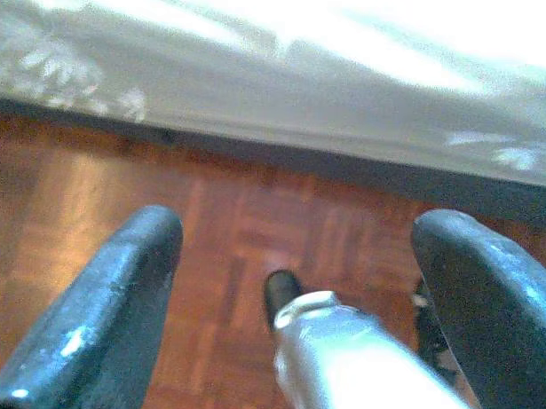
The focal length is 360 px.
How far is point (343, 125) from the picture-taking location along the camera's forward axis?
0.346m

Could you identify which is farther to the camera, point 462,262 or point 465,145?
point 465,145

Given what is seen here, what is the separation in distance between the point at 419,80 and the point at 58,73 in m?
0.347

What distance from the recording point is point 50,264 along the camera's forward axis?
2.184ft

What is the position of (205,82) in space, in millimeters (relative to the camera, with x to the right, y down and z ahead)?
(-62, -111, 324)

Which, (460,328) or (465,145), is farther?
(465,145)

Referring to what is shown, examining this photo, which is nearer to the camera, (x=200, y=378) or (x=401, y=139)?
(x=401, y=139)

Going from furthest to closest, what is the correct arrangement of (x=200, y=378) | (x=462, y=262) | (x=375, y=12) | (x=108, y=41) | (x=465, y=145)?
(x=200, y=378) → (x=465, y=145) → (x=108, y=41) → (x=375, y=12) → (x=462, y=262)

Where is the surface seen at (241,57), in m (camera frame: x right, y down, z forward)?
(-0.025, -0.118, 0.287)

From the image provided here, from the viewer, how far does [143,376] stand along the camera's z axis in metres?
0.073

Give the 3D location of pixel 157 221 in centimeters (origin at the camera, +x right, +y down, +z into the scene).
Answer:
(-2.9, 0.4, 8.9)

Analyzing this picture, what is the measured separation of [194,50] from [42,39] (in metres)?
0.144

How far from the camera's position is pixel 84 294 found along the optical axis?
0.060 metres

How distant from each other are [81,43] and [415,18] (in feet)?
0.902

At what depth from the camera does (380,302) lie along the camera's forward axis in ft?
2.154

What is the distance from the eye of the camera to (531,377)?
60 mm

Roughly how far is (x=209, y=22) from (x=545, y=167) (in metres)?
0.352

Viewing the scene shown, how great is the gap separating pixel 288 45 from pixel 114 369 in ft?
0.862

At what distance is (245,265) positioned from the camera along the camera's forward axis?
0.665m

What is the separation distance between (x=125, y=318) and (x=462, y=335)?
0.072m

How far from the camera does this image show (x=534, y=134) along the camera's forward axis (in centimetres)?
30.5

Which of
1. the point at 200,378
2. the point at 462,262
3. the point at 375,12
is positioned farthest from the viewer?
the point at 200,378

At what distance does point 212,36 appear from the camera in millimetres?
278
